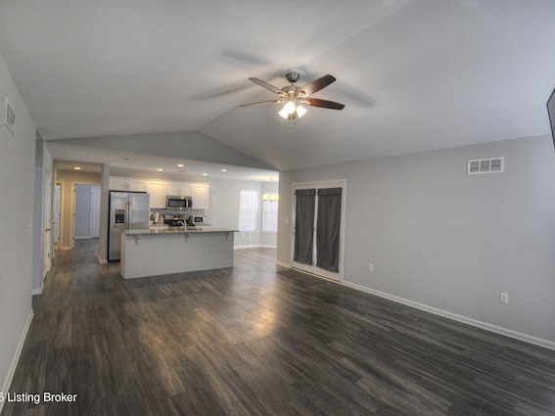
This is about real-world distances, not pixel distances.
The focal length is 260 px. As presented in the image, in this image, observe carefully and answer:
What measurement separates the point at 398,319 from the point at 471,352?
0.92 meters

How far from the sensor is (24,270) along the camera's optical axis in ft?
9.91

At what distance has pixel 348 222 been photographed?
5.26m

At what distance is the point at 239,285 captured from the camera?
5041 mm

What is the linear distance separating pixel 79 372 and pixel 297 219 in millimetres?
4888

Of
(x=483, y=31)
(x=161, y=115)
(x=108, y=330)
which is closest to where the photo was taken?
(x=483, y=31)

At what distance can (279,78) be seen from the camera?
118 inches

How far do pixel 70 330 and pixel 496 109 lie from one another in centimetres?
542

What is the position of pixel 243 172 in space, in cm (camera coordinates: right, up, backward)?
(-96, 100, -751)

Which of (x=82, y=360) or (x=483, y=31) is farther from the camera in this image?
(x=82, y=360)

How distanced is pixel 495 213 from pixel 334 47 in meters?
2.96

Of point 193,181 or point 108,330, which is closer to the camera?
point 108,330

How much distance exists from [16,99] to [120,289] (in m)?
3.32

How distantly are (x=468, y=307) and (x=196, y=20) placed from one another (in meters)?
4.49

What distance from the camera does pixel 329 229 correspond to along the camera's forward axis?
568cm

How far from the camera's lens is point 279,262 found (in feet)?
23.0

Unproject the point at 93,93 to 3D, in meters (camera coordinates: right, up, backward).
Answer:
(-1.79, 1.12, -2.61)

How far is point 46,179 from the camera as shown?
4.88 metres

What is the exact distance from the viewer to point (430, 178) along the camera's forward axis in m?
4.04

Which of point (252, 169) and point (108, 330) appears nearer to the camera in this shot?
point (108, 330)

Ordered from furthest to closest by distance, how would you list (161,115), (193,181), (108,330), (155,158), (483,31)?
(193,181)
(155,158)
(161,115)
(108,330)
(483,31)

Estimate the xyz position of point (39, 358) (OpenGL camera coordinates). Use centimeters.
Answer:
(-223, -141, -252)

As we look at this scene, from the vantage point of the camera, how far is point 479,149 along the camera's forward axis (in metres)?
3.55
